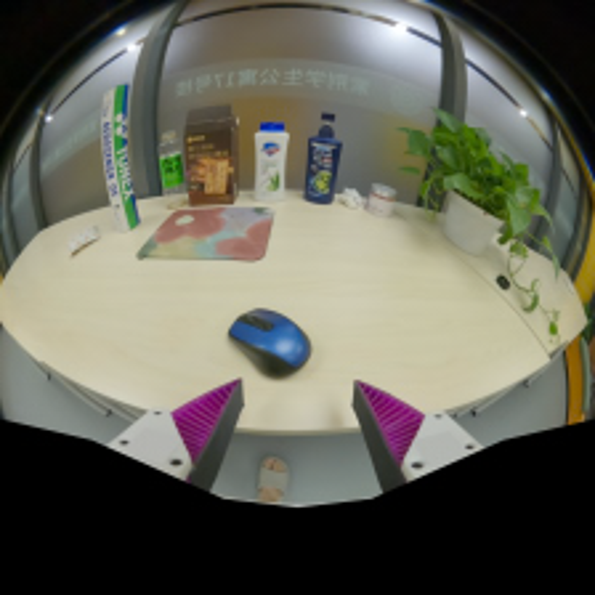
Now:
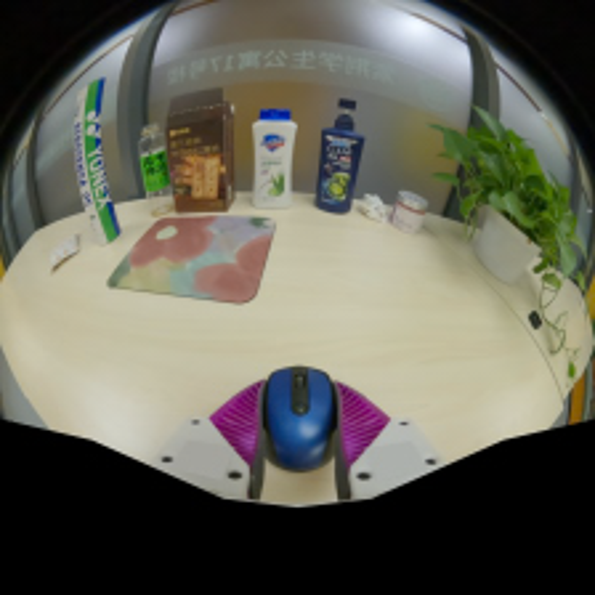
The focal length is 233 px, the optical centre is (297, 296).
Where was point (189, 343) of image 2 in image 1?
[216, 286]
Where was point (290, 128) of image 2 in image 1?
[284, 138]
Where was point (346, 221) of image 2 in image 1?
[330, 210]
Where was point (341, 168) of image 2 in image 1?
[324, 168]
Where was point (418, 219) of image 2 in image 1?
[389, 205]
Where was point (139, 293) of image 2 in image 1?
[169, 259]
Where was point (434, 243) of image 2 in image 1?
[403, 224]
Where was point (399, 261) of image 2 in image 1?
[372, 235]
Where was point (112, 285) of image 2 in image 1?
[142, 256]
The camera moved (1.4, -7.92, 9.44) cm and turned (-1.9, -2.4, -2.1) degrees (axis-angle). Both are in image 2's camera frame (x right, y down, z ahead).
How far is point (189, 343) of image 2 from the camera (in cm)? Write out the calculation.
Match in image 1: (216, 286)
Lens distortion: too large to triangulate
Estimated depth: about 22.5 cm
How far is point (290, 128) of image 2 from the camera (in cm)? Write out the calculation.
Match in image 1: (284, 138)
Lens distortion: too large to triangulate
Estimated depth: about 32.1 cm
